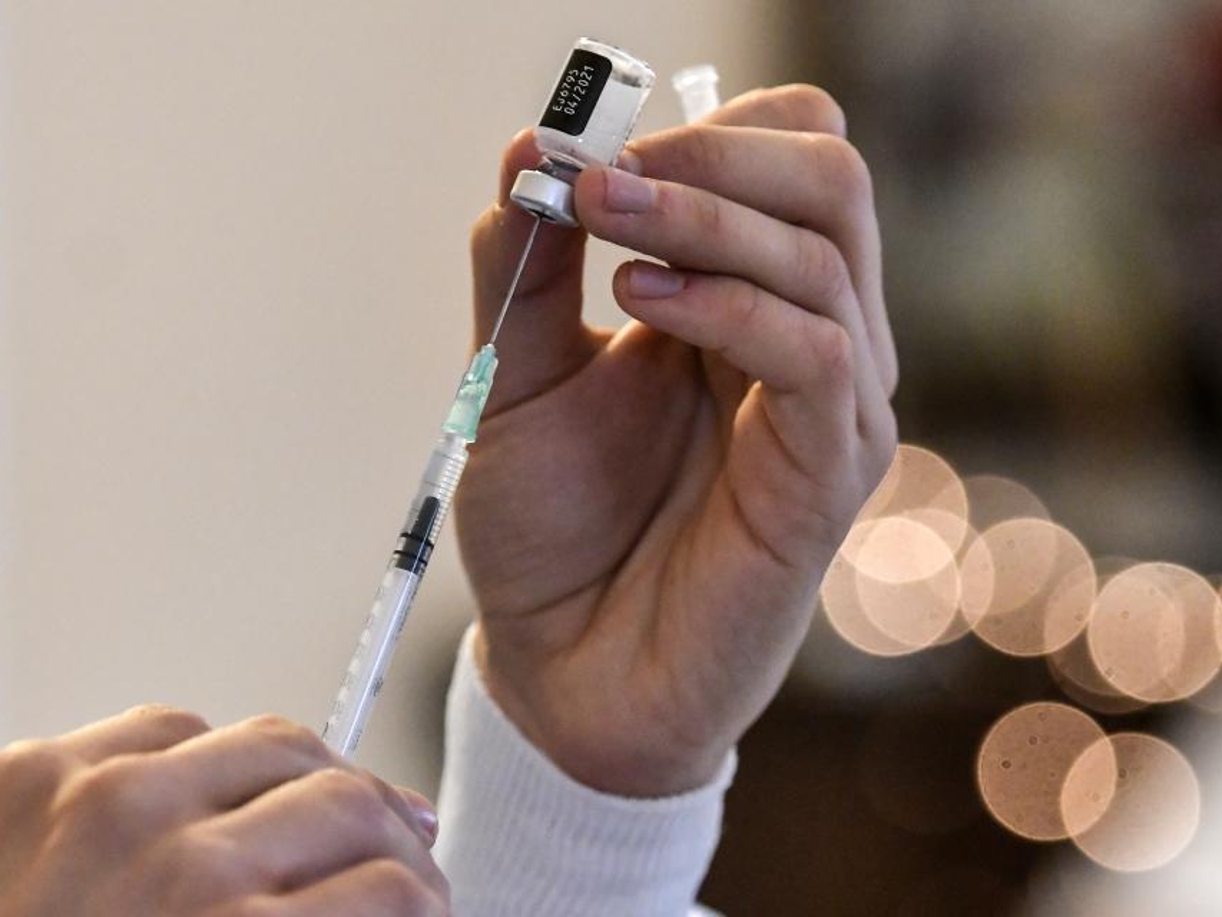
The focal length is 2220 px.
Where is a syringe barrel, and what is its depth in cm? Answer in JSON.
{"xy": [394, 596], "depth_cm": 40.6}
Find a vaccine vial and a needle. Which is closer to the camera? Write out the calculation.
Vaccine vial: pixel (582, 125), depth: about 39.9 cm
Needle: pixel (515, 280), depth: about 43.9 cm
Depths: 39.9 < 43.9
Closer: vaccine vial
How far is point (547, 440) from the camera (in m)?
0.474
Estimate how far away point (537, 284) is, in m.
0.457
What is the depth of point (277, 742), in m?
0.332
